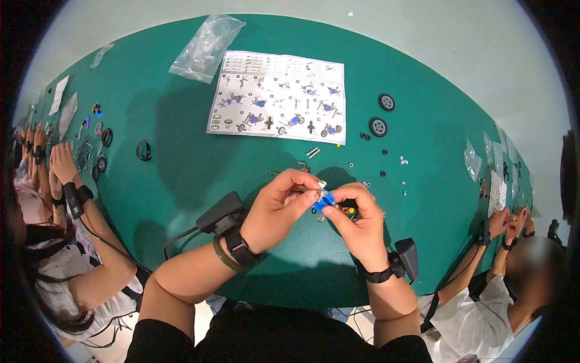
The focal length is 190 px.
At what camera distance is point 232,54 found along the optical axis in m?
0.28

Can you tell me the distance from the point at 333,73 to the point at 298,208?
258 mm

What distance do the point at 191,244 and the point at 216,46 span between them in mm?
371

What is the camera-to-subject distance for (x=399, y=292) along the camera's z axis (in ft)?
0.79

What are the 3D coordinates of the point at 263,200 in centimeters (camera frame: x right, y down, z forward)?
(-3.4, 2.8, 22.2)

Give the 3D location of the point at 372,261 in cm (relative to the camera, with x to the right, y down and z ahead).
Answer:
(11.9, 12.3, 23.5)

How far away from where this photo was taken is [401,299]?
238 mm

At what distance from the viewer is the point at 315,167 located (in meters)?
0.30

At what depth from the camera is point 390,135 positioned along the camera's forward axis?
0.31 meters

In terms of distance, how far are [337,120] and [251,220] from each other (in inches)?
8.40

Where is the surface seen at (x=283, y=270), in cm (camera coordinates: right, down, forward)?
(-1.5, 16.0, 29.4)

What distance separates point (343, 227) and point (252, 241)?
0.400 feet

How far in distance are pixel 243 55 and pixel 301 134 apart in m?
0.19

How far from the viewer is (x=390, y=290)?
0.24 m

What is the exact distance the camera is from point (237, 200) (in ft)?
0.79

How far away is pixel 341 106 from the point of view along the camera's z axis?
30.5cm

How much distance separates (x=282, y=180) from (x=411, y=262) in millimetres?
224

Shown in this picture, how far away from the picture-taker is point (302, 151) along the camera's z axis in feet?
0.97
